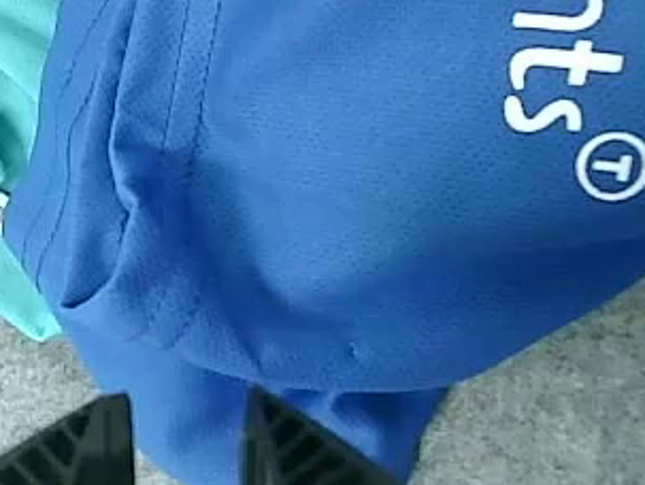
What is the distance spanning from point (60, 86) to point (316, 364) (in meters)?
0.086

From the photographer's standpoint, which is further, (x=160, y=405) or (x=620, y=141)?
(x=160, y=405)

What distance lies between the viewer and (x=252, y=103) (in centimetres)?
19.1

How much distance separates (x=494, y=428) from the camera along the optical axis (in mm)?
234

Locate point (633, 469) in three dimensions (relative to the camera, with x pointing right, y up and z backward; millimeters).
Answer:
(69, -51, -226)

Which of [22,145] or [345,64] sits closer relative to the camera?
[345,64]

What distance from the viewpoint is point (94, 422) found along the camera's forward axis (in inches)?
4.72

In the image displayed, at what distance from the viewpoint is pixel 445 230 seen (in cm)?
18.6

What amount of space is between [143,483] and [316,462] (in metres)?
0.151

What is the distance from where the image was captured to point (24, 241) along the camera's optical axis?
242 millimetres

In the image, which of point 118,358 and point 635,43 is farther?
point 118,358

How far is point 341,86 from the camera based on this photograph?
7.29 inches

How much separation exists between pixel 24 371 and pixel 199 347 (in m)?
0.106

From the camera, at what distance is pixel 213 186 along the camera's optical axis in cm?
19.4

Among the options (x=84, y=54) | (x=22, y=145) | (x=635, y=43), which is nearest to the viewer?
(x=635, y=43)

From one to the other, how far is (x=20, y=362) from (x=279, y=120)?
0.396 ft

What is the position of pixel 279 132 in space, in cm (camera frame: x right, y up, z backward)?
(-0.8, 2.2, -19.0)

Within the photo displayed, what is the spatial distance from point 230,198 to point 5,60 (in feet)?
0.267

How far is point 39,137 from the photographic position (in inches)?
8.95

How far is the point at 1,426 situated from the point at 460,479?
127mm

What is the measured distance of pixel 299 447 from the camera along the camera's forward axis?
11.9 centimetres

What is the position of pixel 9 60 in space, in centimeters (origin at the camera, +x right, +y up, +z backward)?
(-7.8, 4.6, -23.3)

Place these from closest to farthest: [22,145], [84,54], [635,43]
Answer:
[635,43] < [84,54] < [22,145]
